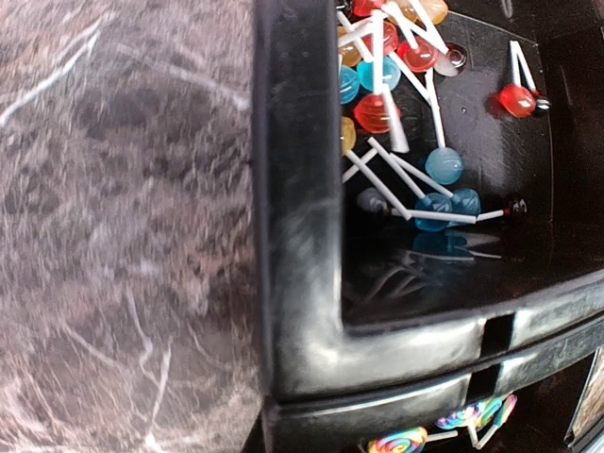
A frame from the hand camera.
depth of the point at column 432, row 435	12.9 cm.
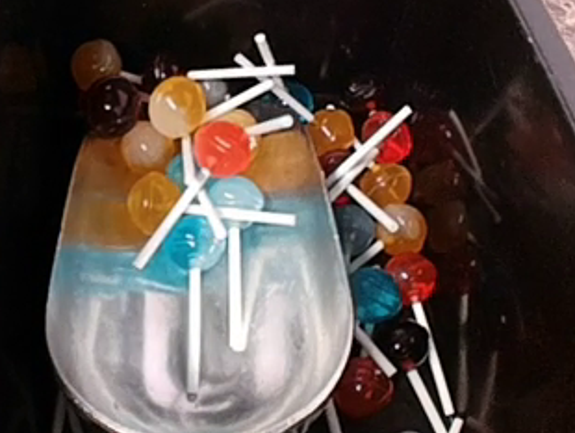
depth of the point at column 243, row 285	13.4 cm.
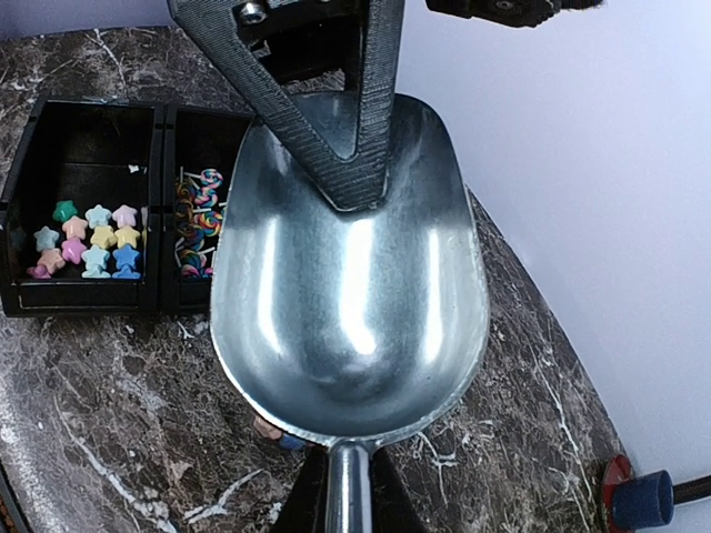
depth of the point at column 92, row 428	21.2 cm.
